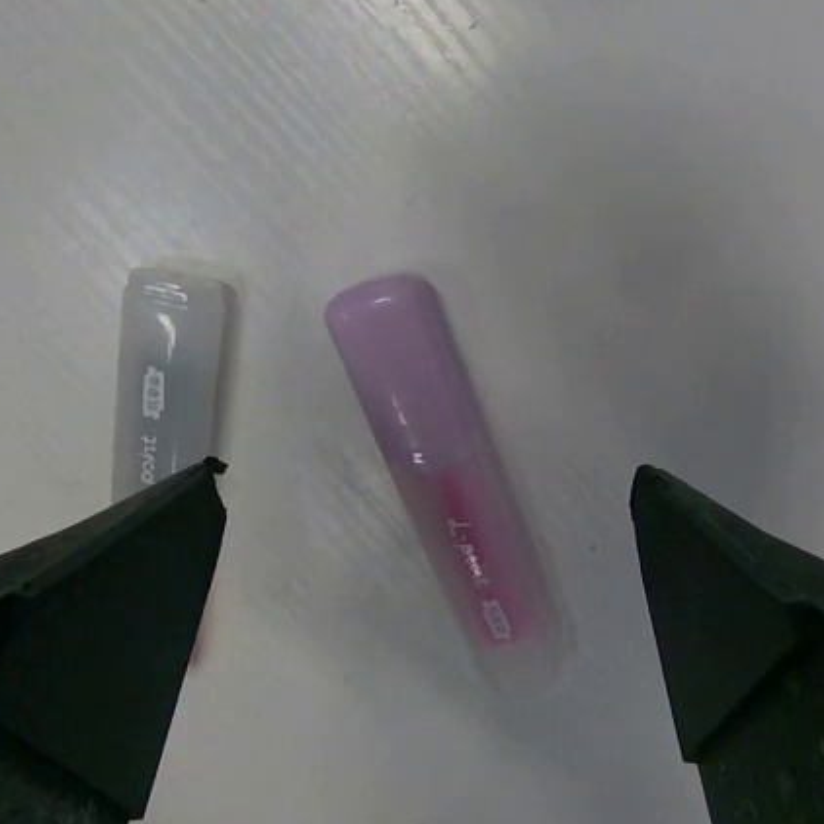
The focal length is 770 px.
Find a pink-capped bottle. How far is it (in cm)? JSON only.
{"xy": [387, 323], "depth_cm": 17.0}
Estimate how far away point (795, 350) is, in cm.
18.3
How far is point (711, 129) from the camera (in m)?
0.168
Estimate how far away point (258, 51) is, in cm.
16.7
